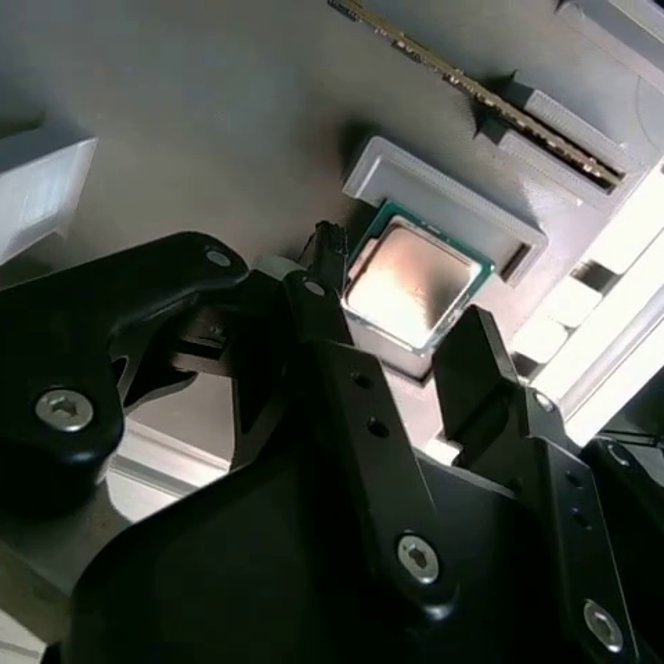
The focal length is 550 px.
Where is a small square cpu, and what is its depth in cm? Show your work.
Position in the image: (412, 277)
Endpoints: (379, 334), (440, 232)
Apparent size = sqrt((440 - 379)^2 + (334 - 232)^2) = 119 px
Real size ≈ 3.6 cm
Distance from the camera = focal length * real size / apparent size = 550 * 3.6 / 119 = 16.6 cm
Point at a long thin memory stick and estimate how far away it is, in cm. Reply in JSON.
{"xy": [606, 179], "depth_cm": 13.2}
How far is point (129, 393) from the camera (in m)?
0.10
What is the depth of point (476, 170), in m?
0.16
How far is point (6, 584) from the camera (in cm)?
6.3
